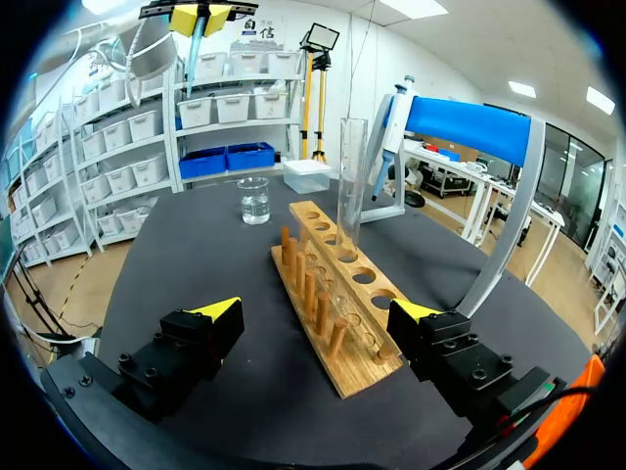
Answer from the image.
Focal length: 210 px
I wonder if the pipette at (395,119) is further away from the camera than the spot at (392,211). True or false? false
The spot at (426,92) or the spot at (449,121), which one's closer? the spot at (449,121)
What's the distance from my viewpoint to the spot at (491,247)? 168 centimeters
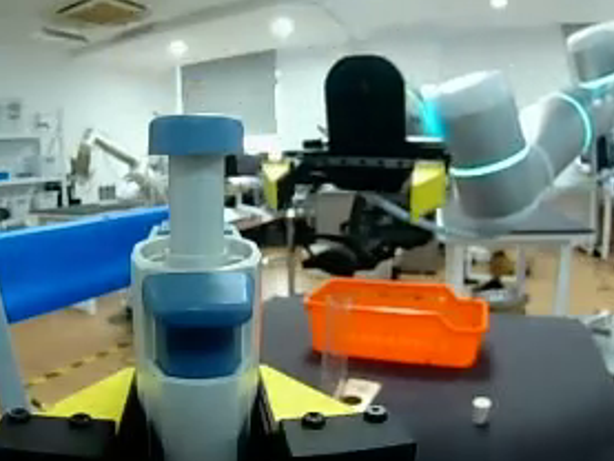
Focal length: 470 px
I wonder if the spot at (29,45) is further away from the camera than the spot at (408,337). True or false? true
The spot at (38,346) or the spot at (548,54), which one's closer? the spot at (38,346)
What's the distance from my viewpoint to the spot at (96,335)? 270 centimeters
